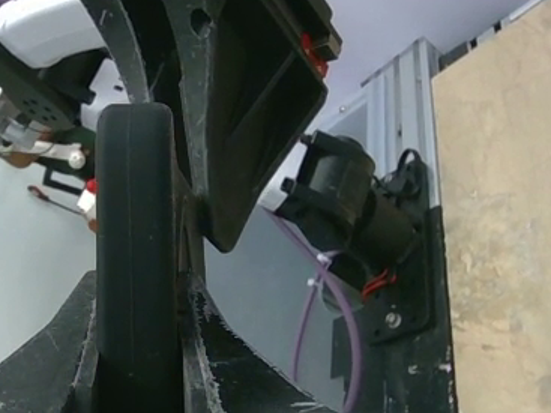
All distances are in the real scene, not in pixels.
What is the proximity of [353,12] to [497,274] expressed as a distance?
0.393 meters

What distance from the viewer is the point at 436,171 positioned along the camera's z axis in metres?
0.698

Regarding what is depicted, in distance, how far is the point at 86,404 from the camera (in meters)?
0.078

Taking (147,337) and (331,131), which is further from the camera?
(331,131)

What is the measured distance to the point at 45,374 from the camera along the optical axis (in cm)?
8.5

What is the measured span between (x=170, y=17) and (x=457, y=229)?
18.01 inches

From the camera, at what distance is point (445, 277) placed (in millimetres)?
612

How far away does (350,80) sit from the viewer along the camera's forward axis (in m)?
0.901

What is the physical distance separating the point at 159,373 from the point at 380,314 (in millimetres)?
558

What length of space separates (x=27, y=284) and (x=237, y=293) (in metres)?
2.169

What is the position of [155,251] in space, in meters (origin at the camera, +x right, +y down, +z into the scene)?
(-0.018, 0.007, 0.098)

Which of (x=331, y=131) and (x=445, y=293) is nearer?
(x=445, y=293)

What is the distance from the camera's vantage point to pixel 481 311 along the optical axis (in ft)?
1.842

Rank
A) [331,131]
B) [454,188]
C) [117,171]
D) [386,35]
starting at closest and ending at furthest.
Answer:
[117,171], [454,188], [386,35], [331,131]

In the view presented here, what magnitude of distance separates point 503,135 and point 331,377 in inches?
10.86

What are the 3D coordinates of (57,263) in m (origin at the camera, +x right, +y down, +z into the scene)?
(-1.007, 0.265, 2.897)

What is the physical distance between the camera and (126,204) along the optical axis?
99 millimetres

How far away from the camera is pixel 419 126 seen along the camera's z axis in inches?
29.60

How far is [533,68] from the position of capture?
26.21 inches

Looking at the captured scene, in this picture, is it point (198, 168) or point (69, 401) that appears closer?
point (69, 401)

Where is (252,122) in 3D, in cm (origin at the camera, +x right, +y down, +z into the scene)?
(-0.9, -3.1, 24.6)

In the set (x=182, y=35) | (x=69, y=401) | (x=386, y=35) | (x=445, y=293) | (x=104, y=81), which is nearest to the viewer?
(x=69, y=401)

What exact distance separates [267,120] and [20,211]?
288.3 cm
